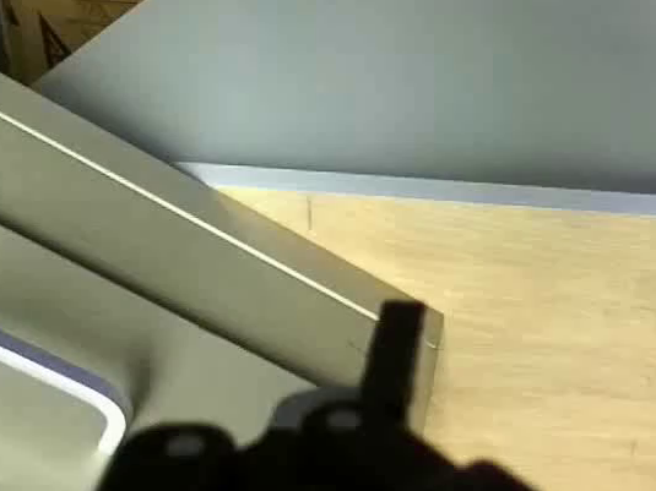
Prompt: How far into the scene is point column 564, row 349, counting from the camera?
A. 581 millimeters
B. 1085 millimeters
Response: A.

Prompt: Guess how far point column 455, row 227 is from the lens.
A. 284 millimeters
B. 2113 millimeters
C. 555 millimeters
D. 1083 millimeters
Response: C.

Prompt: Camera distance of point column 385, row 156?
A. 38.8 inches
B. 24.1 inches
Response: B.

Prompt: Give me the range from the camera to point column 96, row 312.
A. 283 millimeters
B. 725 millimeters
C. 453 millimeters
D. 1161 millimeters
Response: C.

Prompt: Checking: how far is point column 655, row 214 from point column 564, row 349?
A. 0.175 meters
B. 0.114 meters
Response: B.

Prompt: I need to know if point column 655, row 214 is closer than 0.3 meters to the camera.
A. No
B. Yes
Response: A.

